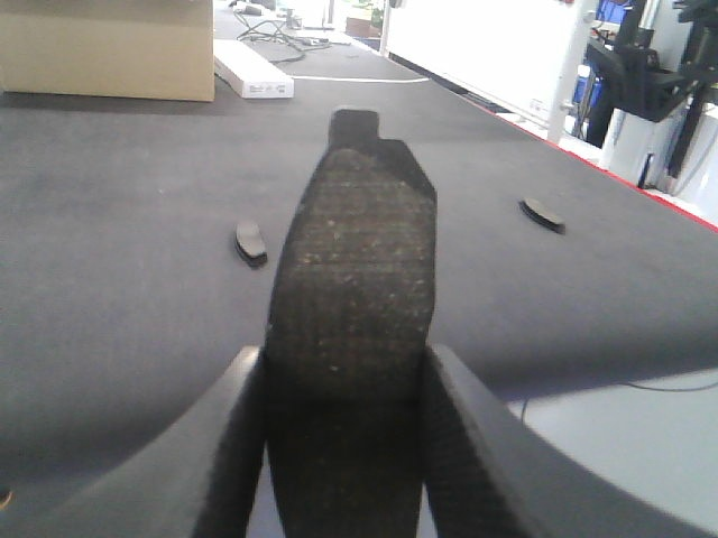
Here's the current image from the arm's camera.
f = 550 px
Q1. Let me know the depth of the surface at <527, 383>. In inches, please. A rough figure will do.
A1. Roughly 24in

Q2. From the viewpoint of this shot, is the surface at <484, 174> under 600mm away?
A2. Nope

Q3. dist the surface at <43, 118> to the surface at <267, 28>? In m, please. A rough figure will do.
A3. Roughly 1.81m

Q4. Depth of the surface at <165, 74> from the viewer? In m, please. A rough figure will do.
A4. Roughly 1.30m

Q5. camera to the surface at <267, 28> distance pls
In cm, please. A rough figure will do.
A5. Roughly 273cm

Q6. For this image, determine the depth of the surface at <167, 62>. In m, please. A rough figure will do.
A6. Roughly 1.29m

